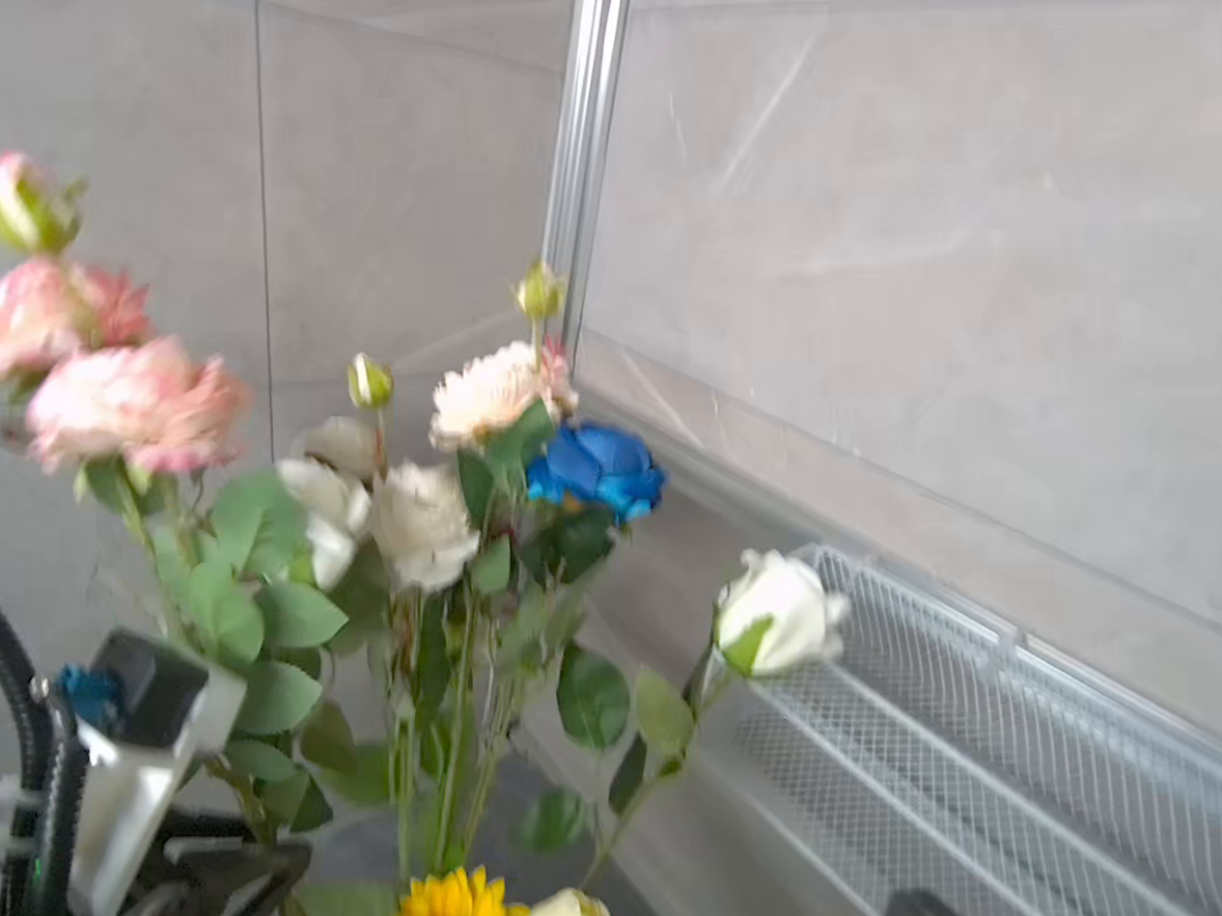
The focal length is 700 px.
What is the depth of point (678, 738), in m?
0.347
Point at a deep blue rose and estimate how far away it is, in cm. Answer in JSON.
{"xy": [596, 469], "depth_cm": 36.0}
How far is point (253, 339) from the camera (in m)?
0.561
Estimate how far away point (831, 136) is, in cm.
46.6
